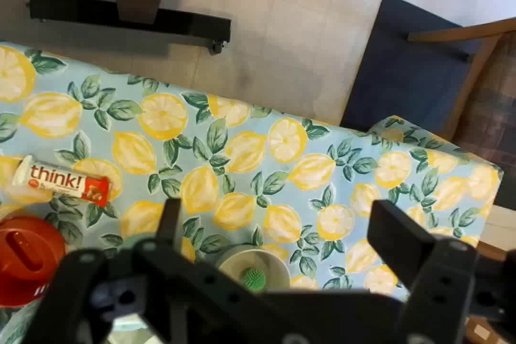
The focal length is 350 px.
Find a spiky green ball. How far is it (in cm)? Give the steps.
Position in the image: (253, 276)
Edge pixels: (241, 279), (265, 279)
Span in pixels = 265 − 241 = 24 px
Physical span ≈ 4.4 cm
Distance from the camera = focal length × physical span ÷ span in pixels = 350 × 4.4 ÷ 24 = 64.2 cm
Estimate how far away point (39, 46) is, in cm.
117.9
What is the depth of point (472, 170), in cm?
72.0
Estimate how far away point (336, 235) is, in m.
0.680
